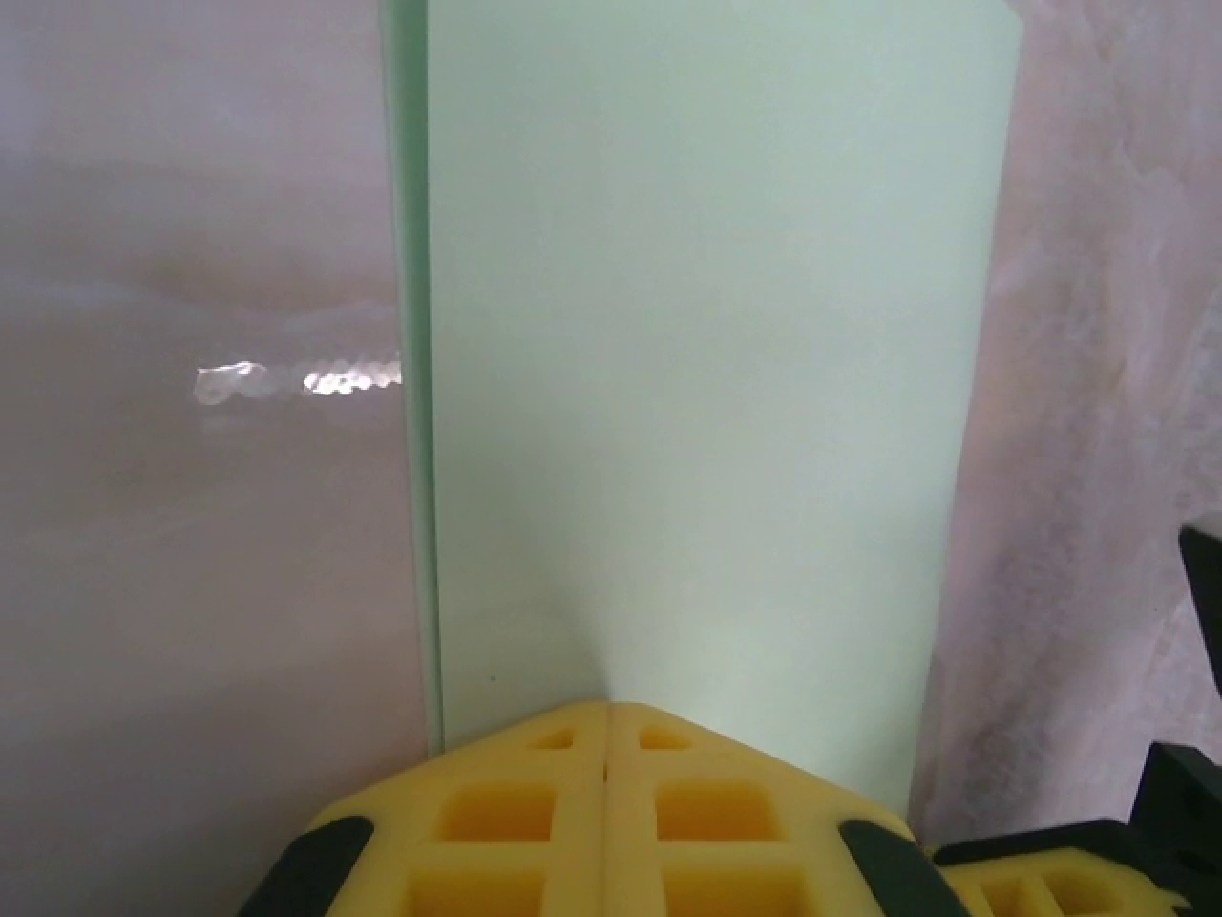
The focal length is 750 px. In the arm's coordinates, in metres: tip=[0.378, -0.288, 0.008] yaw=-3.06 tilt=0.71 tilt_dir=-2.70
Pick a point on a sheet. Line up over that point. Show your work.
Sheet: pixel (709, 342)
Going straight down, the gripper lands at: (605, 739)
Offset right in the picture ≈ 0.012 m
Offset up in the picture ≈ 0.048 m
Picture right, in the arm's axes = (cos(yaw), sin(yaw)) = (cos(-3.06), sin(-3.06)) = (-0.997, -0.082)
Picture up, in the arm's axes = (-sin(yaw), cos(yaw)) = (0.082, -0.997)
Move = offset right · picture right + offset up · picture up = 0.012 · (-0.997, -0.082) + 0.048 · (0.082, -0.997) = (-0.008, -0.049) m
Goal = tip + move = (0.378, -0.288) + (-0.008, -0.049) = (0.370, -0.337) m
Length of the move = √((-0.008)² + (-0.049)²) = 0.050 m
Lined up before moving (within 0.02 m)? 0.050 ≥ 0.02, so no
